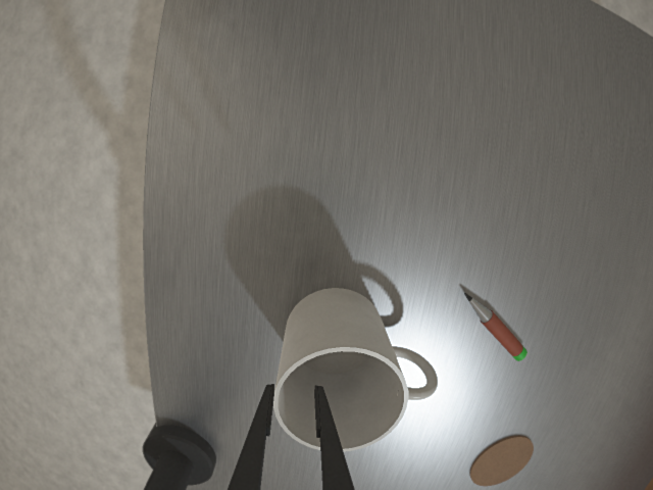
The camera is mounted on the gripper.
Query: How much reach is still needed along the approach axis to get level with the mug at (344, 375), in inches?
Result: about 5.7 in
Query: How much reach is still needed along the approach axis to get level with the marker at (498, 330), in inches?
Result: about 5.2 in
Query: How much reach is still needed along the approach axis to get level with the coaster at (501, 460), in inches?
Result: about 5.4 in
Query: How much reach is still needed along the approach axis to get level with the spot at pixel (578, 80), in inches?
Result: about 6.0 in
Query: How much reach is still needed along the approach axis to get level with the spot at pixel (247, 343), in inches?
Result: about 6.2 in
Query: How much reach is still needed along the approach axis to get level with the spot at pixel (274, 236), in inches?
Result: about 6.3 in
